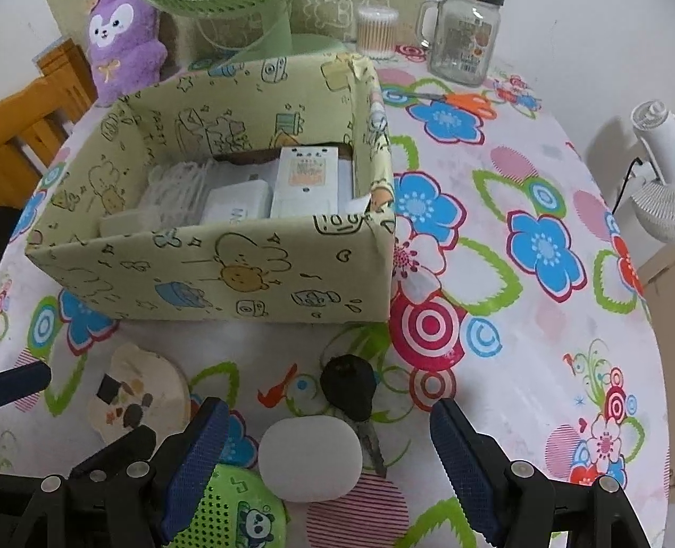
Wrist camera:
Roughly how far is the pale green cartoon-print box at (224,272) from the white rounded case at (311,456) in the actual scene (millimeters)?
103 millimeters
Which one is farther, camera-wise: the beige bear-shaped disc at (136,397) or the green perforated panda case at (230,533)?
The beige bear-shaped disc
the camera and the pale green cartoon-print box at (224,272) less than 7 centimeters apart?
No
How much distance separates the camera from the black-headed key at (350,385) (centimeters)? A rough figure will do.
18 centimeters
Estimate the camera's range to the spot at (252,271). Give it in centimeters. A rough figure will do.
14 centimeters
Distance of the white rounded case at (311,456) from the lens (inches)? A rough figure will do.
6 inches
